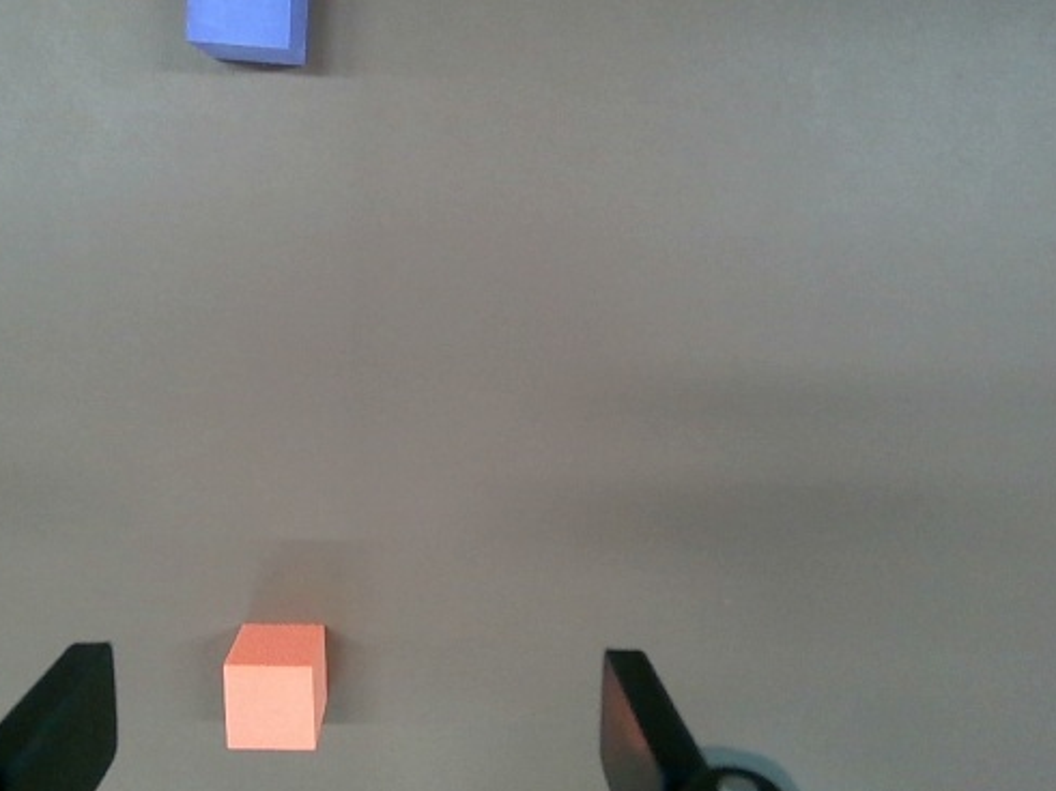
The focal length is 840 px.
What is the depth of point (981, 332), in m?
0.559
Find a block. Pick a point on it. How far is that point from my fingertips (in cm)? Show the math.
Where the fingertips would meet: at (365, 665), depth ≈ 16.4 cm
Block: at (274, 669), depth ≈ 55.3 cm
Forward = object depth − fingertip depth = 55.3 − 16.4 = 38.9 cm
Right of the fingertips ≈ -8.7 cm
Down from the fingertips ≈ 14.5 cm
Total distance = √(forward² + right² + down²) = √(38.9² + (-8.7)² + 14.5²) = 42.4 cm
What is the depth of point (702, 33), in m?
0.525
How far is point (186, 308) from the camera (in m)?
0.563
